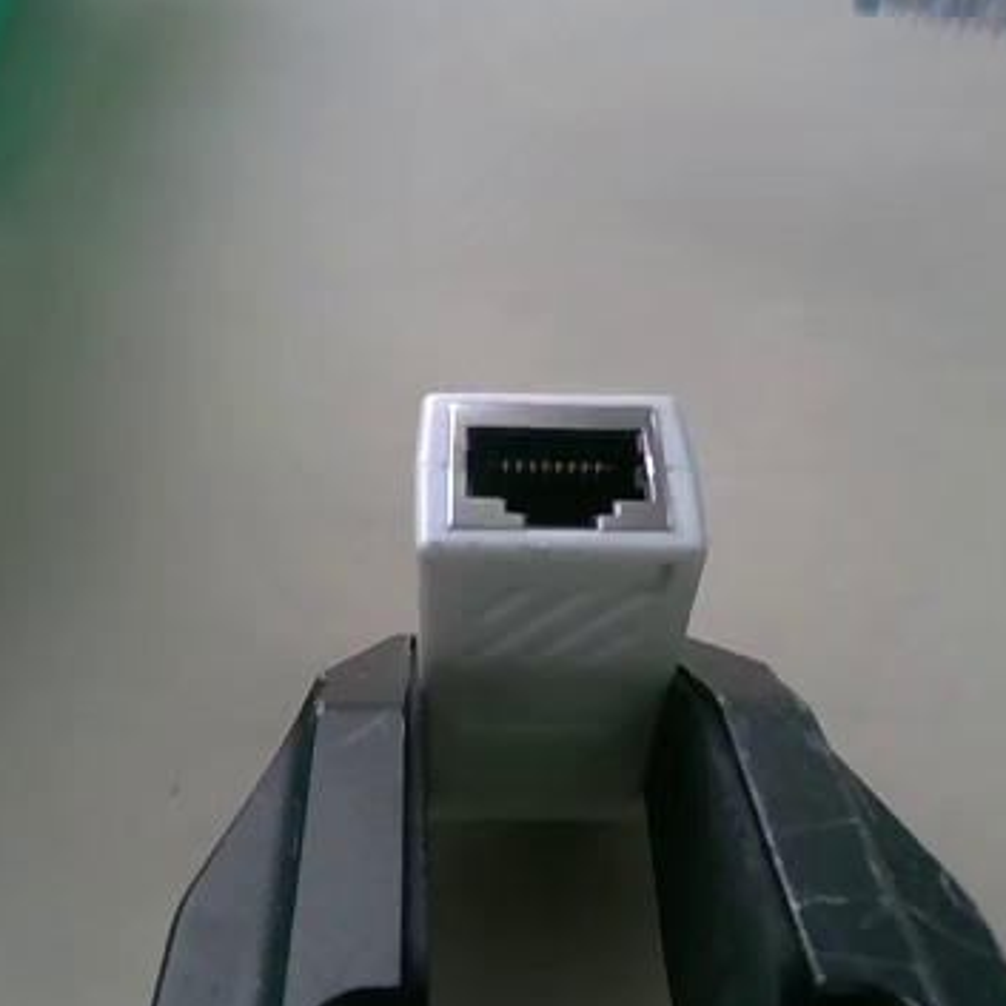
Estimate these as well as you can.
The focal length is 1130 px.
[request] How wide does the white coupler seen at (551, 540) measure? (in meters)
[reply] 0.019m
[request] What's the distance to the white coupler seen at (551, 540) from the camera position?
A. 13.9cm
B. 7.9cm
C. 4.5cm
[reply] B.
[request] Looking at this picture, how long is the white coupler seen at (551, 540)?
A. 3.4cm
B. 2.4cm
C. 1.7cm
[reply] A.
